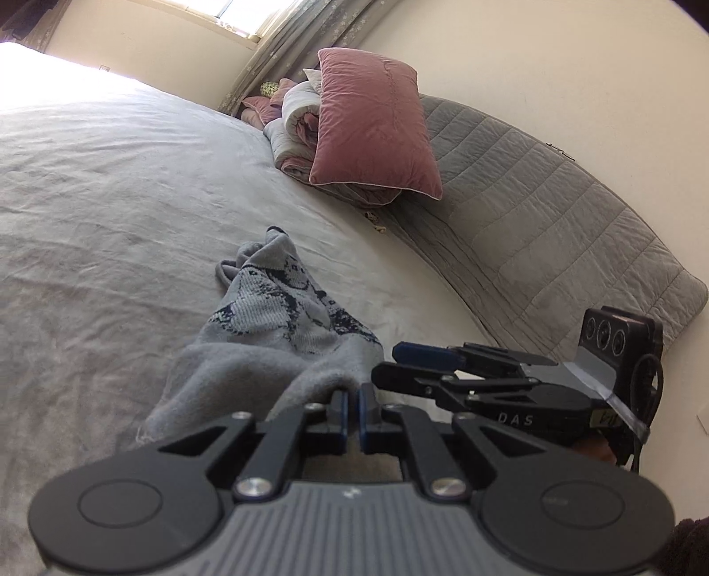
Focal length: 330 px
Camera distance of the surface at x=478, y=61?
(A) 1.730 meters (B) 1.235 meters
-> B
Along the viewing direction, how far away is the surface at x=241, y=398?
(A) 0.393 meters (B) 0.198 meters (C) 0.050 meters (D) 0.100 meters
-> B
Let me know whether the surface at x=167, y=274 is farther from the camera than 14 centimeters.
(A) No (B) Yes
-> B
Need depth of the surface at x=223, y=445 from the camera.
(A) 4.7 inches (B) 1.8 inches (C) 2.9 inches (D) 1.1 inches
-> C
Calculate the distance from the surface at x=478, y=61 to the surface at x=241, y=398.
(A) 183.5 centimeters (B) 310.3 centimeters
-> A
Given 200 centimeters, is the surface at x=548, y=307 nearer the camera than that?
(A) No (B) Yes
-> B
